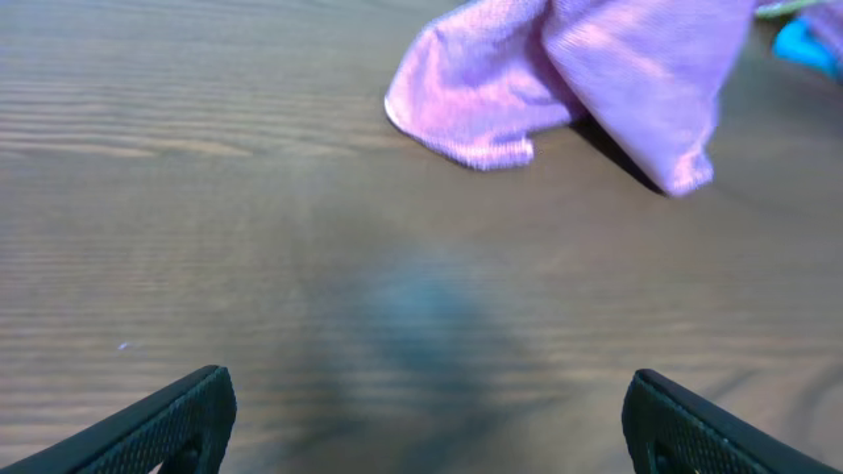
What's the straight-line gap from fingertip to the purple cloth near <519, 65>?
Answer: I'd put it at 27.1 cm.
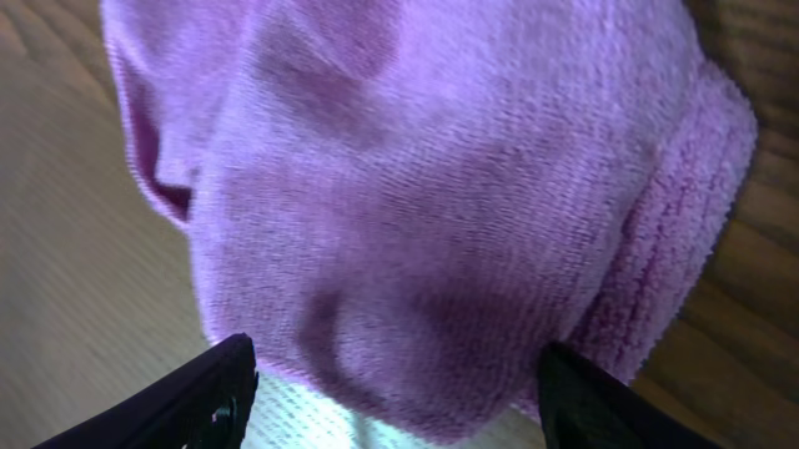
What's the straight-line gap from fingertip to the purple cloth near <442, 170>?
Answer: I'd put it at 4.8 cm.
